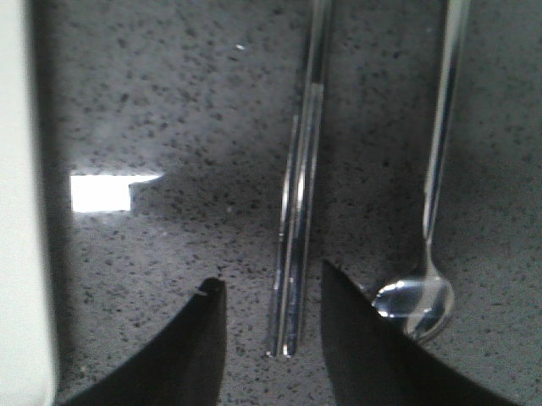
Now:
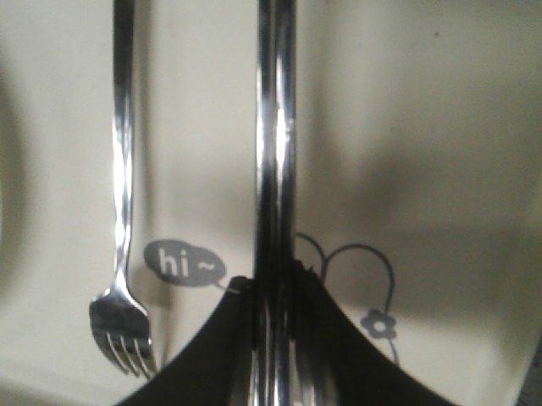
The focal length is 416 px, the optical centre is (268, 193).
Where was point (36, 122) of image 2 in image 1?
out of view
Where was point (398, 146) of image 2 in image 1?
out of view
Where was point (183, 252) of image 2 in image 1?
out of view
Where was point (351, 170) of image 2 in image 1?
out of view
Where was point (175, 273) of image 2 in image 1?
out of view
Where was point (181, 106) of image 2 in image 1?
out of view
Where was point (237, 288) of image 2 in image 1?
on the gripper
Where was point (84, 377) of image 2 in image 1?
out of view
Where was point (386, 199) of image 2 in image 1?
out of view
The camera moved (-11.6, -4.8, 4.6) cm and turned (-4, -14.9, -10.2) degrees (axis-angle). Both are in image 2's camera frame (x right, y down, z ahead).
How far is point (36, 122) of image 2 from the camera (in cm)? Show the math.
Same point in image 1: out of view, so can't triangulate
Estimated depth ≈ 15.0 cm
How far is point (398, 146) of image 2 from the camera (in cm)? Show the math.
Same point in image 1: out of view, so can't triangulate
Estimated depth ≈ 12.4 cm
